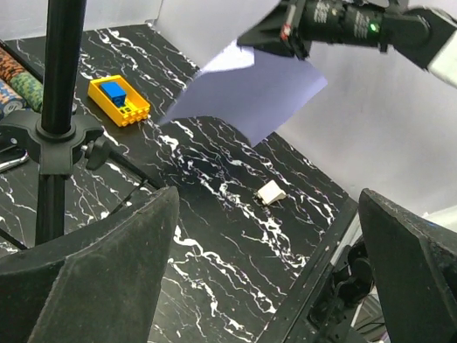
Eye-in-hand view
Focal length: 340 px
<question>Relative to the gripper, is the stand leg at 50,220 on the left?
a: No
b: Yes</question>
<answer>b</answer>
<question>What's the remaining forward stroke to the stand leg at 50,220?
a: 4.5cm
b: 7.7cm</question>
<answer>a</answer>
